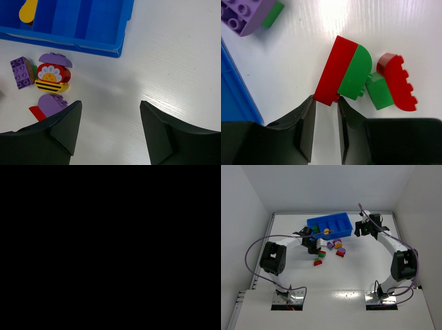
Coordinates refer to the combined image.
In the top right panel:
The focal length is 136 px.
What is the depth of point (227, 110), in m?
0.152
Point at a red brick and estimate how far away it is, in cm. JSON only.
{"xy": [336, 70], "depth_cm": 12.3}
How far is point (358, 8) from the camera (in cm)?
14.6
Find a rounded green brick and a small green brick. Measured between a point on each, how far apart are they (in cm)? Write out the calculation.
Rounded green brick: pixel (355, 73), depth ~ 12.1 cm
Small green brick: pixel (379, 91), depth ~ 13.7 cm
Offset in the image plane ~ 3.2 cm
Depth offset = 13.7 - 12.1 = 1.6 cm
Total distance = sqrt(offset in the image plane**2 + depth offset**2) = sqrt(3.2**2 + 1.6**2) = 3.6 cm
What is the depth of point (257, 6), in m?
0.118
